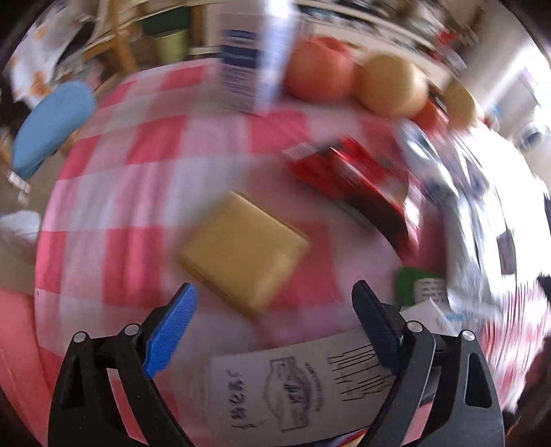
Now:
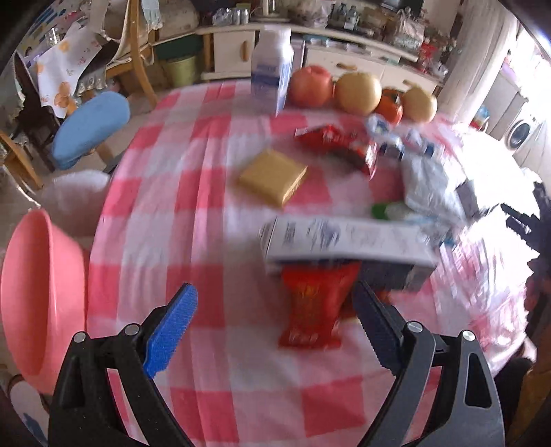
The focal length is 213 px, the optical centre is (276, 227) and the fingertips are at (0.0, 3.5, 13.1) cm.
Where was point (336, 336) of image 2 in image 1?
out of view
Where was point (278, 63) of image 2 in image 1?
[258, 24]
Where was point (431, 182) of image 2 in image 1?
[482, 261]
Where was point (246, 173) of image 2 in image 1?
[192, 246]
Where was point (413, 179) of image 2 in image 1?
[461, 252]
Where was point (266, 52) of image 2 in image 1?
[239, 9]
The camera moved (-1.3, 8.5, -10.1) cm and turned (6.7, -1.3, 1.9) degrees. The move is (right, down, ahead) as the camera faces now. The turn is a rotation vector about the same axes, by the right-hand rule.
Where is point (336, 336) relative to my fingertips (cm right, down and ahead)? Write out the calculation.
Same point in image 1: out of view, so can't triangulate
Depth: about 15.1 cm
Right of the camera: about 4.8 cm
Down from the camera: about 8.8 cm
From the fingertips = (right, down, depth) - fingertips = (4.8, 8.8, 15.1) - (0.0, 3.5, 13.1) = (4.8, 5.3, 2.0) cm
Between the fingers? no
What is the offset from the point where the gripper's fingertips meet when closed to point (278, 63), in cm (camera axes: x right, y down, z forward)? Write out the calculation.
Same point in image 1: (258, 24)
Lens distortion: too large to triangulate
Depth: about 20.6 cm
Right of the camera: about 0.2 cm
Down from the camera: about -20.5 cm
From the fingertips = (right, down, depth) - fingertips = (0.2, -20.5, 20.6) - (0.0, 3.5, 13.1) = (0.2, -24.0, 7.5) cm
Between the fingers? no
